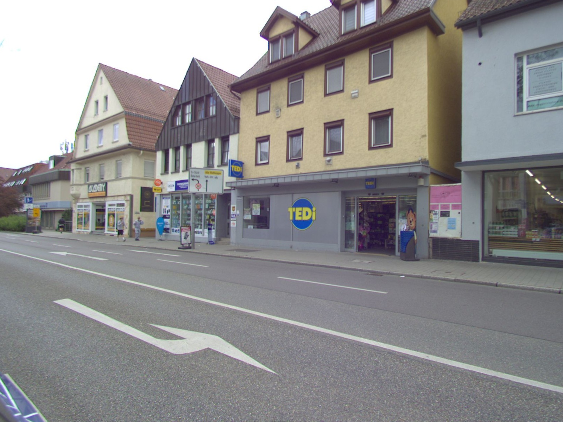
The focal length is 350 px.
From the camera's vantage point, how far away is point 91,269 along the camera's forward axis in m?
10.2

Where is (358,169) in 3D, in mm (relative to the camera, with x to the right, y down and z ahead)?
(3143, -1643, 14395)

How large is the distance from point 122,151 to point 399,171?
2317 cm

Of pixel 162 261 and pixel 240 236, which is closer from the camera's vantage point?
pixel 162 261

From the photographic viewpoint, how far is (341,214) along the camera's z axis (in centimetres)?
1524

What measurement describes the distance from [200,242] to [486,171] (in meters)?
15.8

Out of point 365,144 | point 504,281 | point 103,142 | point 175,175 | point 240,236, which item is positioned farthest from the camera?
point 103,142

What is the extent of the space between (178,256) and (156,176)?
11.9m

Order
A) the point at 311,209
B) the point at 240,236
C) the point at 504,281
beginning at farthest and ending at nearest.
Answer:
the point at 240,236, the point at 311,209, the point at 504,281

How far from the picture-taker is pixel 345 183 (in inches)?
593

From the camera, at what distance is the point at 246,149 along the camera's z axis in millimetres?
19401

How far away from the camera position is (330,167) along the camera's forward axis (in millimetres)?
15654

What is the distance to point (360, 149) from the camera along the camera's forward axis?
14711mm

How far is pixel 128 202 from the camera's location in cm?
2811

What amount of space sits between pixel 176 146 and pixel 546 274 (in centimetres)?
2109

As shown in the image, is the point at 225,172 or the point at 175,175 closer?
the point at 225,172

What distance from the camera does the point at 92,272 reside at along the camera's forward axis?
9.34m

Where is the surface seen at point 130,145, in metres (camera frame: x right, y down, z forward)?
(-11.84, -5.04, 27.57)

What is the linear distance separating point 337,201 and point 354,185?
111 centimetres

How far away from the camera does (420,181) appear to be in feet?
42.0

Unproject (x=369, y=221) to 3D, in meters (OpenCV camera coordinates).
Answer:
(4.80, 0.57, 19.01)

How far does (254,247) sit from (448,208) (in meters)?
9.74

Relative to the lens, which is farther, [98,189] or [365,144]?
[98,189]
